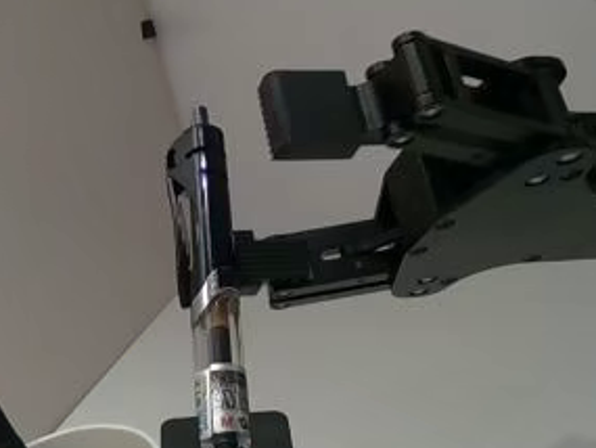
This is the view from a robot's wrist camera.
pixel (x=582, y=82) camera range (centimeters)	73.0
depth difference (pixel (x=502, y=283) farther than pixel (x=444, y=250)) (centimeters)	47.9
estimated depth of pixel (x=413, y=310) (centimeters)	69.6
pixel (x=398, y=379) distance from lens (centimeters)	59.7
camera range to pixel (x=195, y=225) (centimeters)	19.7
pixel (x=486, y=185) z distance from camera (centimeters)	20.2
